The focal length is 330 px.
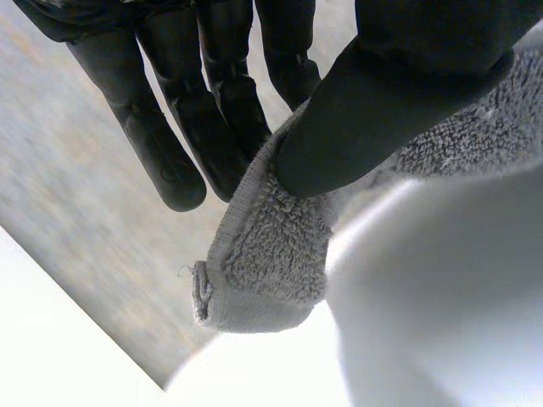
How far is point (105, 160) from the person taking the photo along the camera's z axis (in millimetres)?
564

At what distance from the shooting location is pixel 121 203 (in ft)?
1.883

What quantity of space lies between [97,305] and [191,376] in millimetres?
208

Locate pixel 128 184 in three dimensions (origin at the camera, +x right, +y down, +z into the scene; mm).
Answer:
(-248, -38, 572)

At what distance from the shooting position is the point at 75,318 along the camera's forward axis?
1.784ft

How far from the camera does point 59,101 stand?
1.790 feet

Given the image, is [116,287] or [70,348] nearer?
[70,348]

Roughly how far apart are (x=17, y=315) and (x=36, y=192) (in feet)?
0.677

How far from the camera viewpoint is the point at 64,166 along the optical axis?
55.6 cm

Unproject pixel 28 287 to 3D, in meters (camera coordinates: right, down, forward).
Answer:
(-0.371, 0.124, 0.502)

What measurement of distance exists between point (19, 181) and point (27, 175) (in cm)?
1.7

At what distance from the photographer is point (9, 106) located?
53.7cm

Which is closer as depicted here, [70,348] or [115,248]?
[70,348]

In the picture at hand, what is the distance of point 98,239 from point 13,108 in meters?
0.252

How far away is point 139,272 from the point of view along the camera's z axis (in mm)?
589

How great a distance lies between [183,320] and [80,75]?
18.08 inches

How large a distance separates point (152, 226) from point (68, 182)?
0.513 ft

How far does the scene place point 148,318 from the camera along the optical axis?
23.58 inches

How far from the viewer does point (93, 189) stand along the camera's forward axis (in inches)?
22.27

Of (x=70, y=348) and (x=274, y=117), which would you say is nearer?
(x=70, y=348)

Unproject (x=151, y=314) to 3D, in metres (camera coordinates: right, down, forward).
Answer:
(-0.218, 0.195, 0.599)
